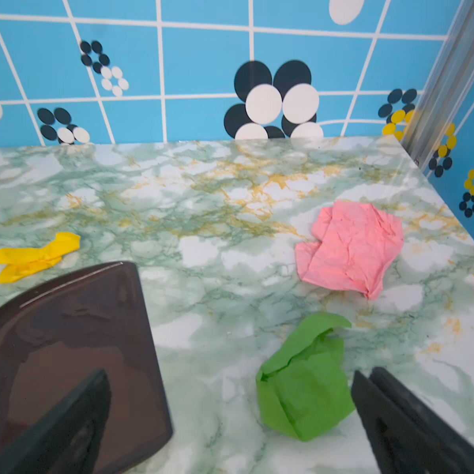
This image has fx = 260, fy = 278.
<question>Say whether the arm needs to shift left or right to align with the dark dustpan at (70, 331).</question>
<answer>Left.</answer>
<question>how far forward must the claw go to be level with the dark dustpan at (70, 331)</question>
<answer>11.1 centimeters or so.</answer>
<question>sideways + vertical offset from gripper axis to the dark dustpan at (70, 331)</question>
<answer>Move the gripper 14.6 centimeters to the left and 9.4 centimeters down.</answer>
